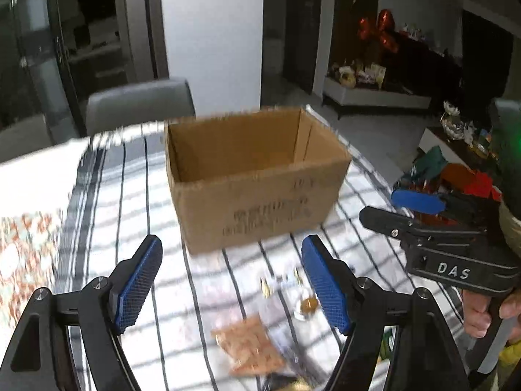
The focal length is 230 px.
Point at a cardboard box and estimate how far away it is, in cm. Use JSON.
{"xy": [247, 176], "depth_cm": 23.7}
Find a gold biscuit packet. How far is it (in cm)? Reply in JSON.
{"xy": [245, 340], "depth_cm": 21.0}
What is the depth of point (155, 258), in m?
0.108
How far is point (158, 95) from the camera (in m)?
0.657
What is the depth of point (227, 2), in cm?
100.3
